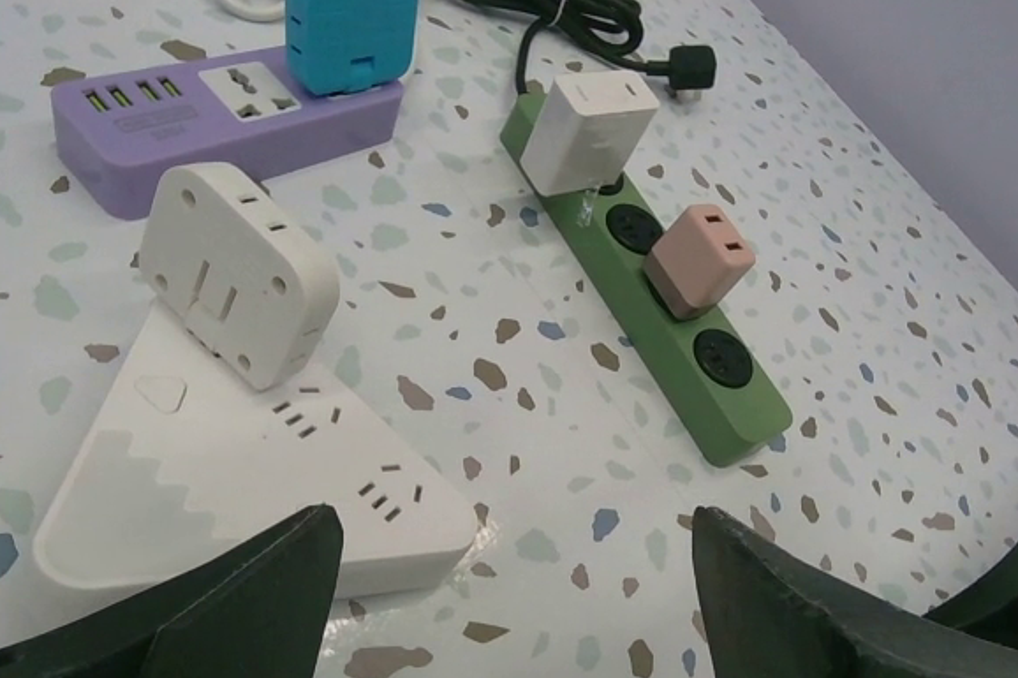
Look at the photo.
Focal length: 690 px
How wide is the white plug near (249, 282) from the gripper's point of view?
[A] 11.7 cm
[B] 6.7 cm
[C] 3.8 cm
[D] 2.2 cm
B
